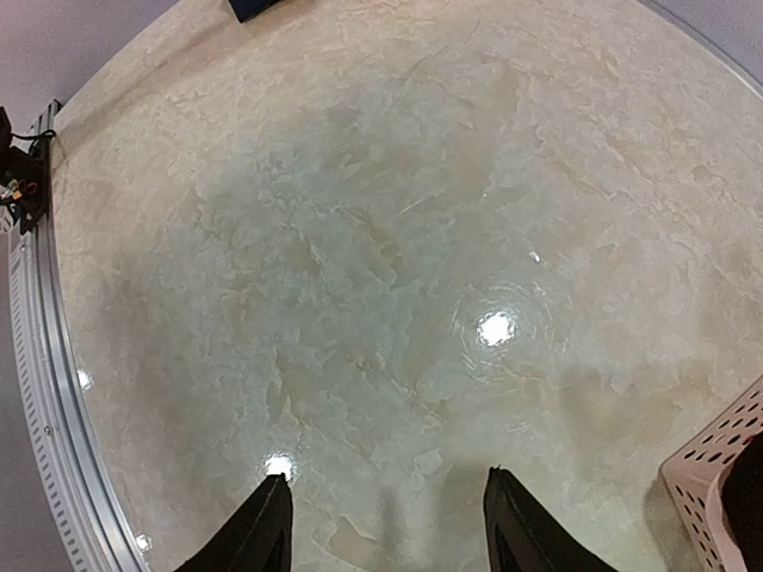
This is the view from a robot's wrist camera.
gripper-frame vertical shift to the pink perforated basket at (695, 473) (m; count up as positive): -0.06
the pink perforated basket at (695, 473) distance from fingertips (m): 0.17
